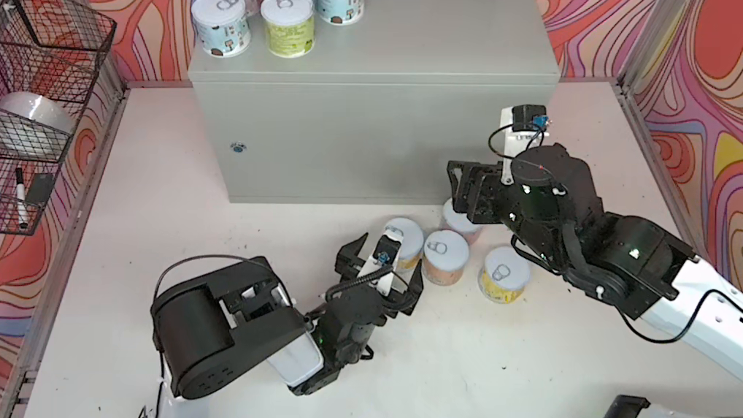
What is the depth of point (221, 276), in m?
0.536
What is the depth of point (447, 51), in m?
0.790
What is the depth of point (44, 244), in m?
0.986
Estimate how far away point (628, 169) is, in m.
1.101
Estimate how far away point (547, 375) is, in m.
0.839
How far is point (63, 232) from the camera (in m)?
1.036
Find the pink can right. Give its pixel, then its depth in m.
(453, 219), 0.950 m
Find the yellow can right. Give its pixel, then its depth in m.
(503, 276), 0.879 m
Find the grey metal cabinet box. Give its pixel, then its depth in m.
(437, 59), 0.785 m
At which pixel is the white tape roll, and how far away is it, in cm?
(25, 122), 70.7 cm
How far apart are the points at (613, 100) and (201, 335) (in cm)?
107.6
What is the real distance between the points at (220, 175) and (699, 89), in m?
0.924
